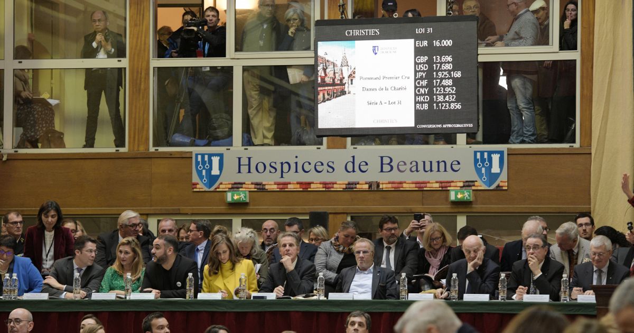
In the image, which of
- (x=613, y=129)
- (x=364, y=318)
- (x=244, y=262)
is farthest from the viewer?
(x=613, y=129)

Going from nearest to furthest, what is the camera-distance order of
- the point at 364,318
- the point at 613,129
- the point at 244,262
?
the point at 364,318 < the point at 244,262 < the point at 613,129

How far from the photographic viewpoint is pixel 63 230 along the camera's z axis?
19.0m

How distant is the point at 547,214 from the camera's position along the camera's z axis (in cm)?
2273

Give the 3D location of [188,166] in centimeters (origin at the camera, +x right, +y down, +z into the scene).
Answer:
(-163, 0, 2370)

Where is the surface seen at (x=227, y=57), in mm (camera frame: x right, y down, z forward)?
(-1153, -1413, 24156)

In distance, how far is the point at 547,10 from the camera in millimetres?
23297

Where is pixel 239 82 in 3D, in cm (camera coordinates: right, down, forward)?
(-100, -108, 2416)

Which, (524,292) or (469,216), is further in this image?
(469,216)

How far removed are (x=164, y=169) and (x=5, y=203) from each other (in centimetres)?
215

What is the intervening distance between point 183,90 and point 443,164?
12.0 feet

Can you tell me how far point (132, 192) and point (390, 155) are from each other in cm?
335

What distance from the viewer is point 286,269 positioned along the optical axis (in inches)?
661

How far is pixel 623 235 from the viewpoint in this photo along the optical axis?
718 inches

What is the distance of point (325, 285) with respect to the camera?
17.3m

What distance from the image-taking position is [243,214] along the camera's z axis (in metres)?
23.5

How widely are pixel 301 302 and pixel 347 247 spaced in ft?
8.40

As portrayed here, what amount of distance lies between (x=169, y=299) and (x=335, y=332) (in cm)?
148

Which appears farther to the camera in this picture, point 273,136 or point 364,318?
point 273,136

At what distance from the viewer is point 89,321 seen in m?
14.2

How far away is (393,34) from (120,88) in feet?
21.1

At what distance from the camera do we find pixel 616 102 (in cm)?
2169
